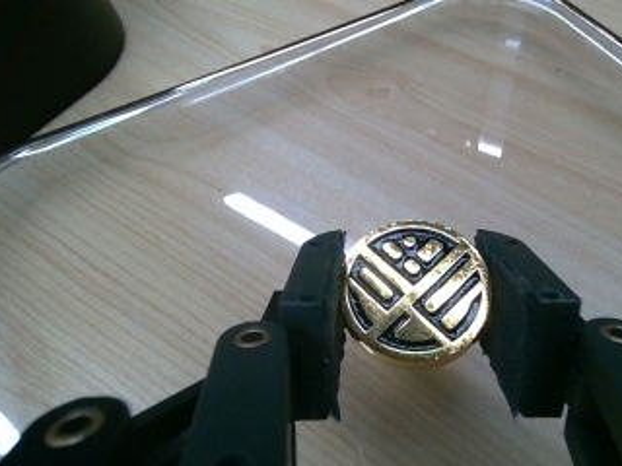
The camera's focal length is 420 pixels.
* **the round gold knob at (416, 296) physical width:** 2.7 cm
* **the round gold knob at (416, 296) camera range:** 7.8 cm
